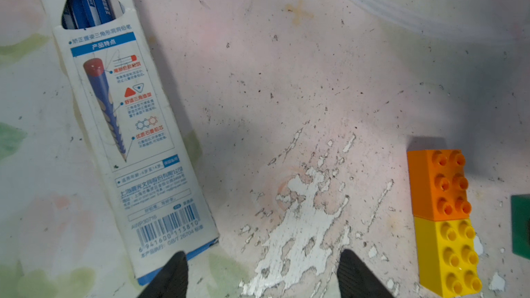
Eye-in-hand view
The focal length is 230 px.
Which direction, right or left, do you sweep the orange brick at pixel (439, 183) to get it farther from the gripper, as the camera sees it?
Right.
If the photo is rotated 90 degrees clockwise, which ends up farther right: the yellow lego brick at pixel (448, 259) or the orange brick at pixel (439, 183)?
The orange brick.
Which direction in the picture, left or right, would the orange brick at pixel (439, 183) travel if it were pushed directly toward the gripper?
Left.
